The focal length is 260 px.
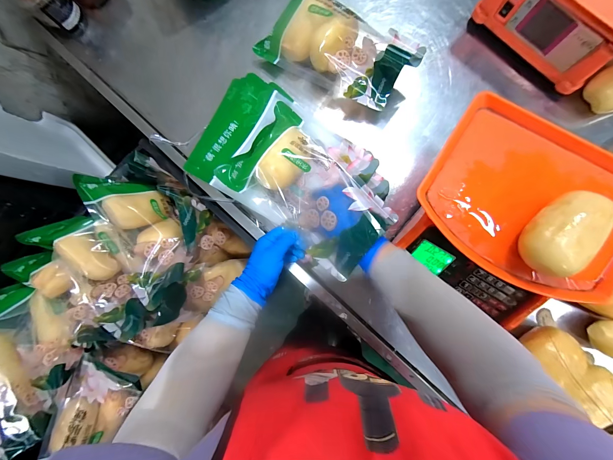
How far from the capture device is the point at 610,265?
1.156 feet

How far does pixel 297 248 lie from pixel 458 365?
0.899 feet

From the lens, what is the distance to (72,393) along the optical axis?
0.490 m

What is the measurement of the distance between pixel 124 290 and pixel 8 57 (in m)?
0.652

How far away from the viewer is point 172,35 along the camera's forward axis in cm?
57.6

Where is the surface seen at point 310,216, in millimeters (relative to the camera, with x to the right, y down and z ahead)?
(6, -21, 428)

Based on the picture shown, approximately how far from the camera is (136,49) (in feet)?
1.927

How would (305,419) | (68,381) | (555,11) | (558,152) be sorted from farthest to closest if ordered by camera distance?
(68,381) → (555,11) → (558,152) → (305,419)

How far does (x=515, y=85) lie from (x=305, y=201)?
489 millimetres

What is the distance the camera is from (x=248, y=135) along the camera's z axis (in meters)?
0.505

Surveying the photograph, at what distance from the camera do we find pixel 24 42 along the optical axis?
2.089 feet

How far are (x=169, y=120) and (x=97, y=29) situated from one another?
29.7 cm

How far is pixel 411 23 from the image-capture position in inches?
21.13

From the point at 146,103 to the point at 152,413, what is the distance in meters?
0.581

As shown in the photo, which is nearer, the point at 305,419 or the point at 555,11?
the point at 305,419

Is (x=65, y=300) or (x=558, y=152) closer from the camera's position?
(x=558, y=152)

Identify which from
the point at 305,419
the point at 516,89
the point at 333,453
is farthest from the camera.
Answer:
the point at 516,89

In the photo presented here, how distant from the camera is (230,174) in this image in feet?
1.509

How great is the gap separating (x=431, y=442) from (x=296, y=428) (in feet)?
0.324

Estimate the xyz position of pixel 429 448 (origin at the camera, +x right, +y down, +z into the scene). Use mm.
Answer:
(87, 154, 186)

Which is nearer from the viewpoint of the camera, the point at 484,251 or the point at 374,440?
the point at 374,440

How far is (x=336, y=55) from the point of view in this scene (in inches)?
18.26

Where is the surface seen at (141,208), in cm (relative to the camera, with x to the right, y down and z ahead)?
(-32.9, -4.3, 52.4)
